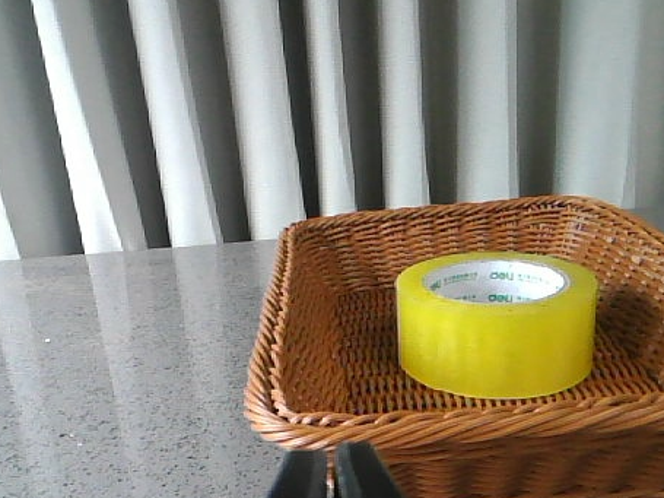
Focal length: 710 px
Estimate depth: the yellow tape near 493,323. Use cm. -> It's 36.2 cm away.
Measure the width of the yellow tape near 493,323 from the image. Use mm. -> Best guess: 105 mm.
